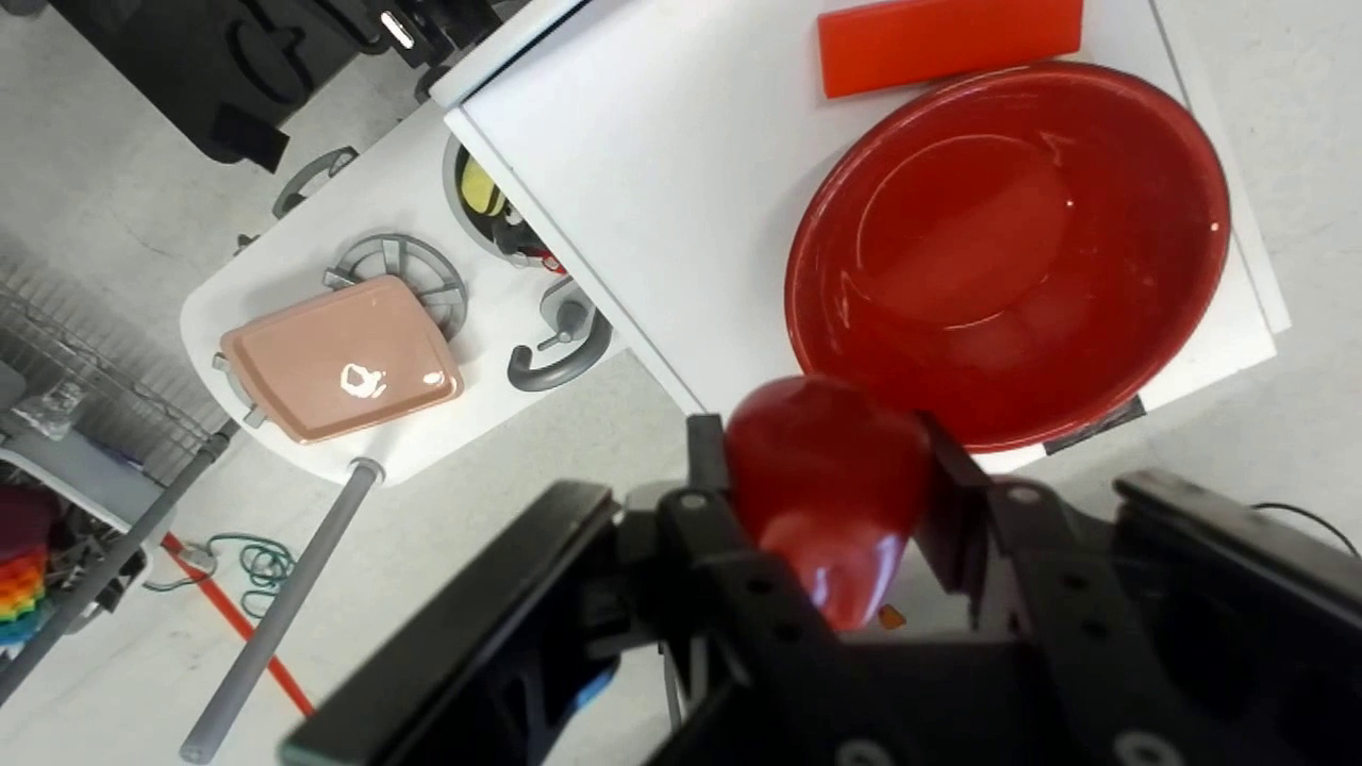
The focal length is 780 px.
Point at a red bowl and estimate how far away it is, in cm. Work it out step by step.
Position in the image: (1014, 235)
Edge pixels: (840, 162), (1193, 329)
Size in pixels = √((1193 - 840)² + (329 - 162)²) = 391 px
Real size ≈ 15.1 cm
Depth = focal length × real size / size in pixels = 780 × 15.1 / 391 = 30.1 cm
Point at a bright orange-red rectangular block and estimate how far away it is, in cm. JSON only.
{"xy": [900, 40], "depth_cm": 28.9}
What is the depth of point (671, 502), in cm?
12.6
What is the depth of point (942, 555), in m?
0.144
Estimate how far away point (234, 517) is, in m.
1.566
